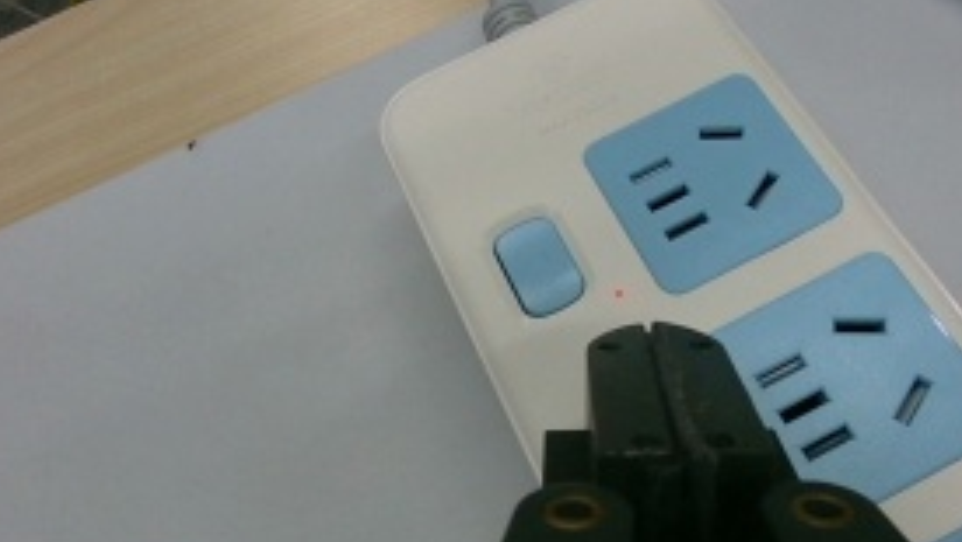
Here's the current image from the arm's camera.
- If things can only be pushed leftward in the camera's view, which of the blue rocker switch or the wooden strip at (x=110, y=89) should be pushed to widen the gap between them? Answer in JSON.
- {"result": "the wooden strip"}
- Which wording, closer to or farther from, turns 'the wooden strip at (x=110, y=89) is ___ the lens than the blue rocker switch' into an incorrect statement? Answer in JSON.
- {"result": "closer to"}
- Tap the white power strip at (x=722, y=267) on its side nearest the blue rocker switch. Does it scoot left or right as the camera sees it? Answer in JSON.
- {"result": "right"}
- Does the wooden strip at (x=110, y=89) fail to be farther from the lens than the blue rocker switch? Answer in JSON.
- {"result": "no"}
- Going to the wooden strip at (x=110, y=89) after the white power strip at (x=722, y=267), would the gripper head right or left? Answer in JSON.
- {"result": "left"}
